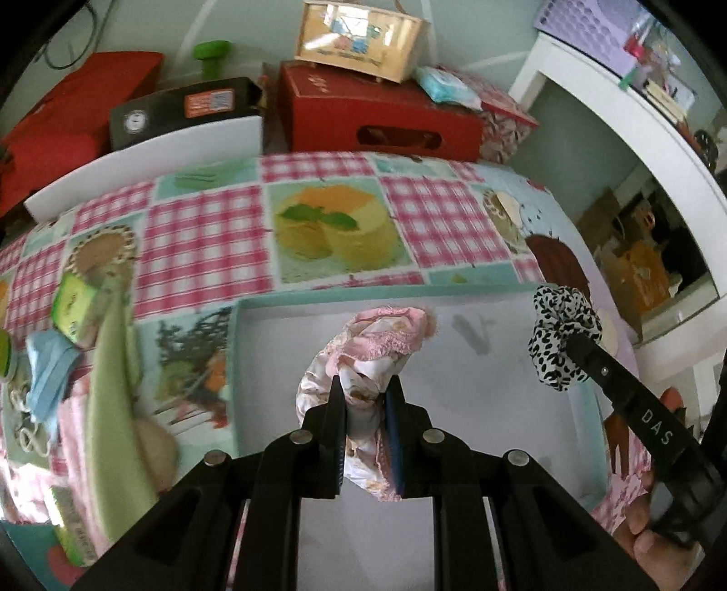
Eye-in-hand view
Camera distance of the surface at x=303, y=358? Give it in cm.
Approximately 18.0 cm.
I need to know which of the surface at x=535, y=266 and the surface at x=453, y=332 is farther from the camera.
The surface at x=535, y=266.
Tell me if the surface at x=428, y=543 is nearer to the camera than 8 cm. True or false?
False.
